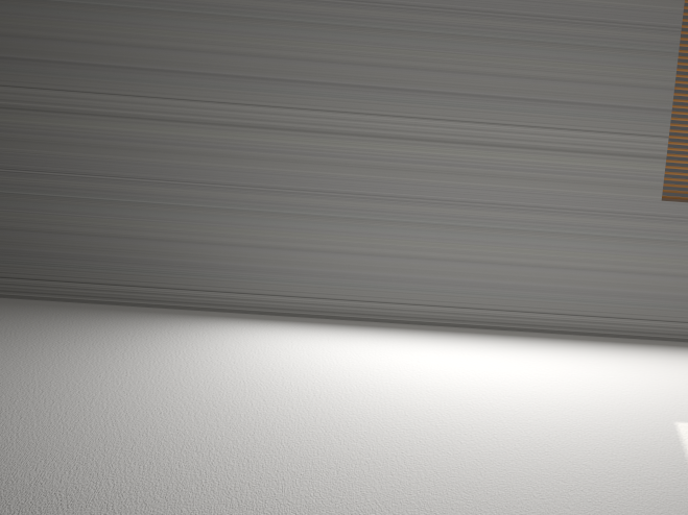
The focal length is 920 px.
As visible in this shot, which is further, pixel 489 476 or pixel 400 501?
pixel 489 476

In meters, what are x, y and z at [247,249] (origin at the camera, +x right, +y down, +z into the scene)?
(-0.44, -0.04, 4.25)

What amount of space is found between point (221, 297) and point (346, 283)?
576 millimetres

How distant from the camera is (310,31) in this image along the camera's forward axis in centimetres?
406

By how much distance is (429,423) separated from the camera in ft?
10.3

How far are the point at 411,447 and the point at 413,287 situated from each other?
147cm

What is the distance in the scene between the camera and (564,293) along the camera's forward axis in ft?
14.3

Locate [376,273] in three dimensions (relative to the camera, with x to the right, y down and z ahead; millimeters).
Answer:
(150, 72, 4290)

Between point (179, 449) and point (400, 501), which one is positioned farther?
point (179, 449)

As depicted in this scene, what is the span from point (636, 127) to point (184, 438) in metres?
2.54

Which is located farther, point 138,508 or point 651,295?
point 651,295

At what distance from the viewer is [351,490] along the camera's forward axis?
2.60 meters

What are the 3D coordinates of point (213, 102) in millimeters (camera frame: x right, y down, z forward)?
(-586, -697, 4107)

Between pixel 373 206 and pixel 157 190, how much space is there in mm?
985

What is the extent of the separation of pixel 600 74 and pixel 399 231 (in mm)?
1169

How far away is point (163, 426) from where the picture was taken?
9.61ft

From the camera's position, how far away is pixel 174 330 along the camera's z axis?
395 cm

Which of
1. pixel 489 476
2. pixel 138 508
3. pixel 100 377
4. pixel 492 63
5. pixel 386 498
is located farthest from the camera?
pixel 492 63

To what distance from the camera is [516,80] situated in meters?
4.14

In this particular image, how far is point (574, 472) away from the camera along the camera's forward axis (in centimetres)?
283

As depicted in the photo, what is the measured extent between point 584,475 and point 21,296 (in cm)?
266

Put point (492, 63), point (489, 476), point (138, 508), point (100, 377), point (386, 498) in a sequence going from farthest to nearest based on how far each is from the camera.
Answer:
point (492, 63)
point (100, 377)
point (489, 476)
point (386, 498)
point (138, 508)

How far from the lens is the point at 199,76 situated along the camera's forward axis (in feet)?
13.4
